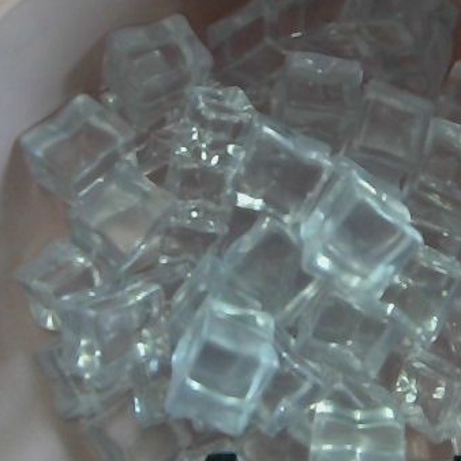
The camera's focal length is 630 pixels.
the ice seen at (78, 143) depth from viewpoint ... 18.1 cm.
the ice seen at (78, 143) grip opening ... 2.9 cm.
